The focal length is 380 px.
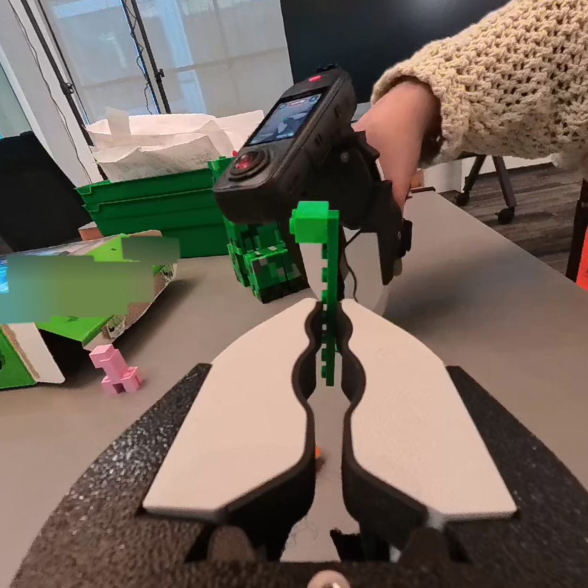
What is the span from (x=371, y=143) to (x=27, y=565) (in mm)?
277

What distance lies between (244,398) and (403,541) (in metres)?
0.043

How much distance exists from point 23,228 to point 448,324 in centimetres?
133.2

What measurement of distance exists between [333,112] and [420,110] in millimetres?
88

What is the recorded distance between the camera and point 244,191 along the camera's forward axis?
0.646 feet

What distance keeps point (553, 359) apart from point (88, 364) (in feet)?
1.282

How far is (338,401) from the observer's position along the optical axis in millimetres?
249

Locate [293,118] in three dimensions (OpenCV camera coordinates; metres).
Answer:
(0.002, -0.097, 0.224)

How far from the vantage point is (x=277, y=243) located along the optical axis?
1.446 feet

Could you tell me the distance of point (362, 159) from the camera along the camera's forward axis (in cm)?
24.3

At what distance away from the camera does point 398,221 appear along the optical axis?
258 millimetres

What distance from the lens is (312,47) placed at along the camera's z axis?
2.521 meters

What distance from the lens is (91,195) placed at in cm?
63.8

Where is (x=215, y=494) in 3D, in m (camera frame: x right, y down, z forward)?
(-0.013, 0.035, 0.064)

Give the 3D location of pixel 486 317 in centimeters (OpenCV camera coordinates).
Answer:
(16.2, 2.0, 30.5)

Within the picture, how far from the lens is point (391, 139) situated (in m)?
0.273

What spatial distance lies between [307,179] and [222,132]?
1.207ft

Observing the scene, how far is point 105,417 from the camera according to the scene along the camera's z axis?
0.288 metres
